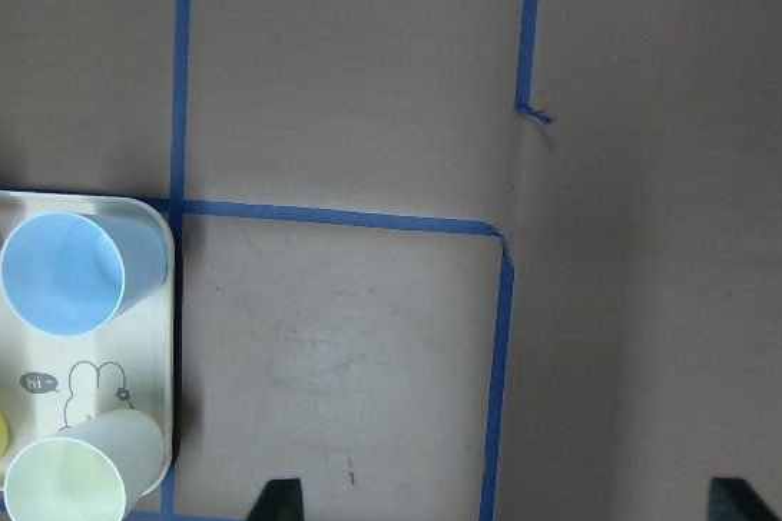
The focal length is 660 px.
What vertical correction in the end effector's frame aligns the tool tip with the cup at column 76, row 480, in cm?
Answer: You'd move 13.9 centimeters down.
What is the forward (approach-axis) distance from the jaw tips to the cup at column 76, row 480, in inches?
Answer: 11.7 inches forward.
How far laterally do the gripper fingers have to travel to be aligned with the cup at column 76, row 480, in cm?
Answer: Should be 28.9 centimeters to the left.
